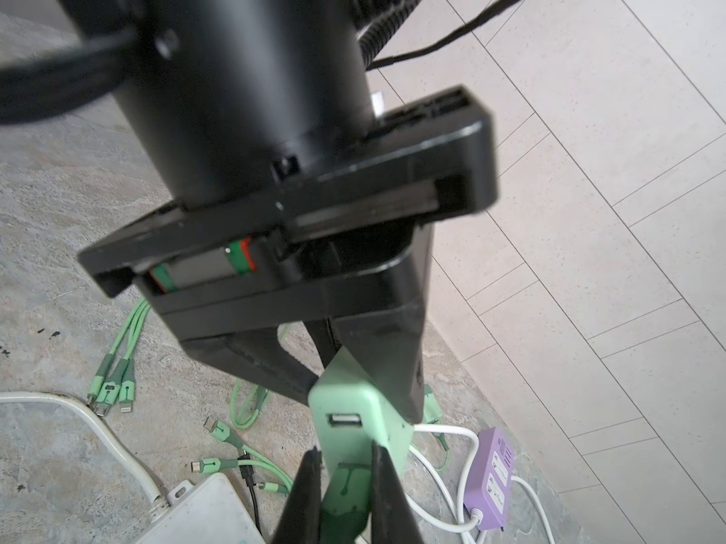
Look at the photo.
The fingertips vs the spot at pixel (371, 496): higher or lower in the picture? higher
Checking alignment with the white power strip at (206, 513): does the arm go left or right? left
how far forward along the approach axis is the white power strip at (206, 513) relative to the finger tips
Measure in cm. 5.9 cm
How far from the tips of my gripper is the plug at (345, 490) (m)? 0.020 m
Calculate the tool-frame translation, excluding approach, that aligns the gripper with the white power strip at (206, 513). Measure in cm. 9.2 cm left, 12.6 cm down
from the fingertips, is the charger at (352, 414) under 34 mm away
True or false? true
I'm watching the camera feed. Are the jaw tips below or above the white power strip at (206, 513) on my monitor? above
